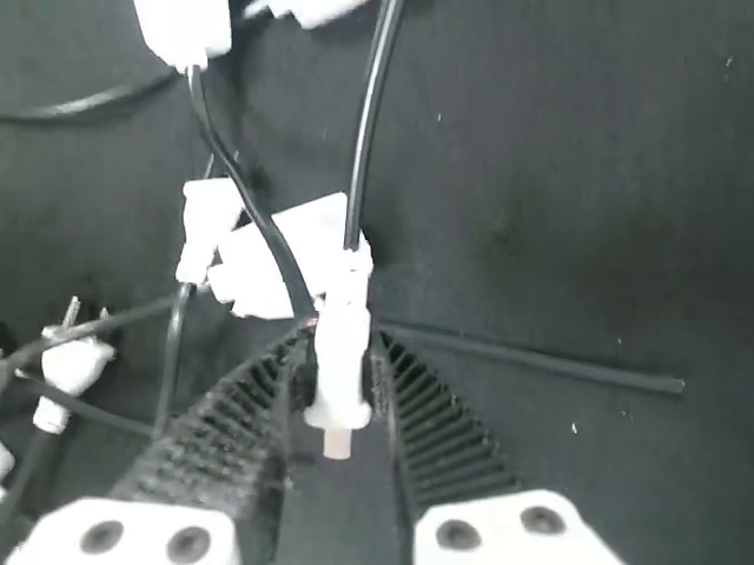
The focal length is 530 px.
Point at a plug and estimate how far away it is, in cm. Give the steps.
Location: (213, 206)
Edges: (205, 279), (215, 179)
Apparent size = √((215 - 205)² + (279 - 179)²) = 100 px
Real size ≈ 3.7 cm
Depth = focal length × real size / apparent size = 530 × 3.7 / 100 = 19.6 cm
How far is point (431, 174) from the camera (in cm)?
20.5
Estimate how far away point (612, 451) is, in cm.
20.2
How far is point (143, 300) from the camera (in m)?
0.214
